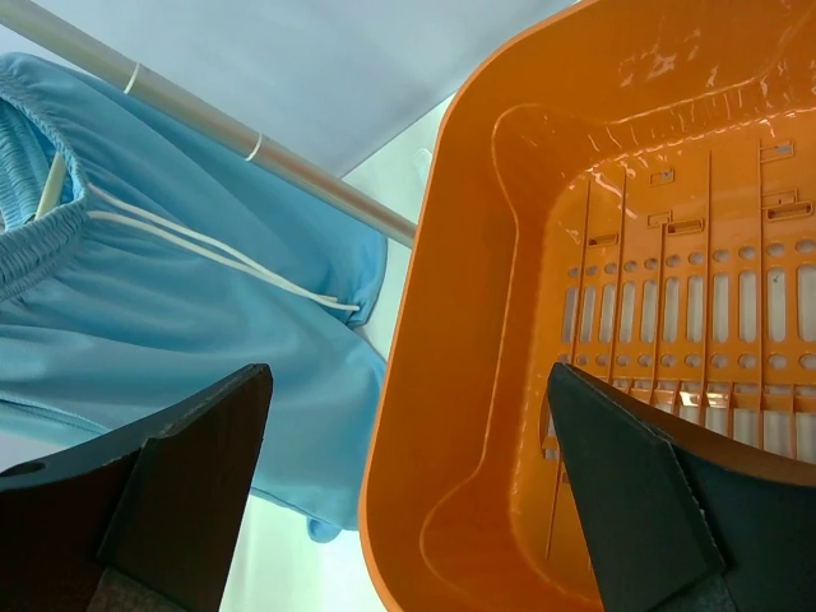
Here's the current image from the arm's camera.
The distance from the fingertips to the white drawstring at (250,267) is 39.8 centimeters.
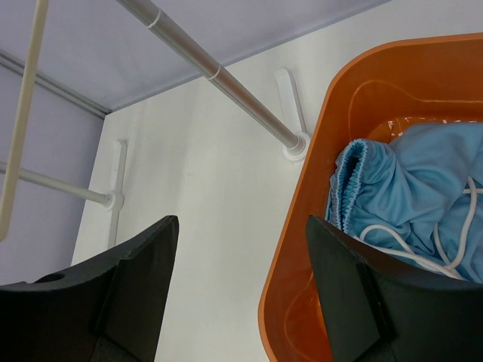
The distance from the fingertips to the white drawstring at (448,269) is 27.7 centimeters.
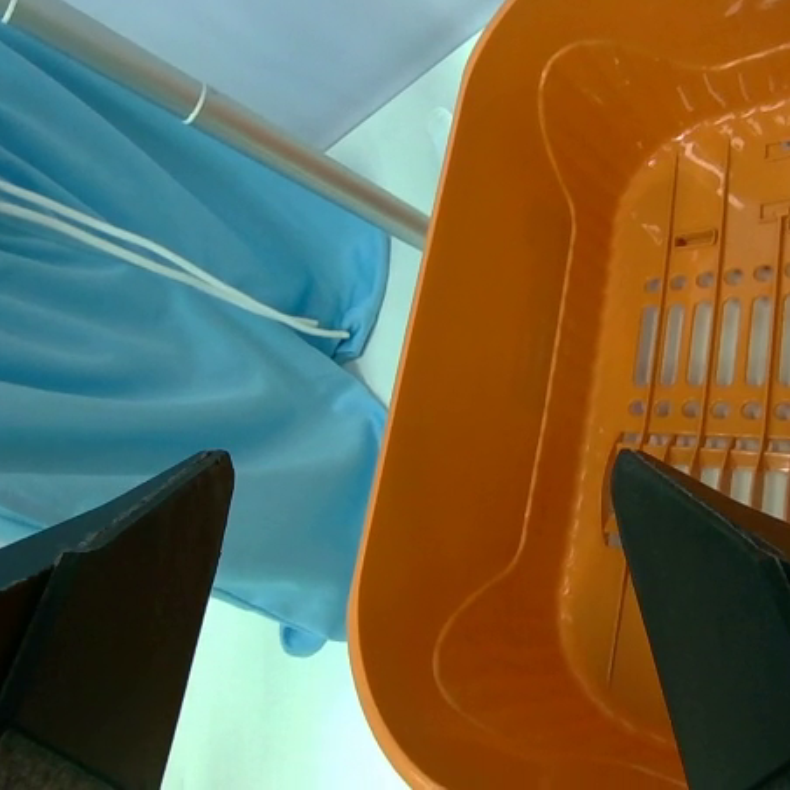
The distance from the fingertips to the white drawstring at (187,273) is 39.2 centimeters.
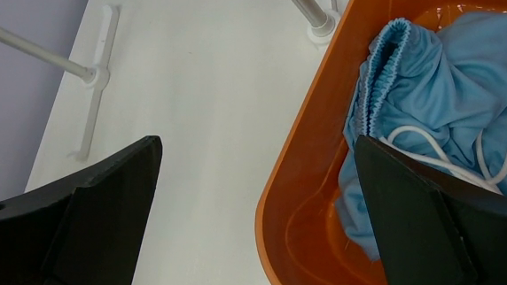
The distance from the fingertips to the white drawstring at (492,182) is 26.5 centimeters.
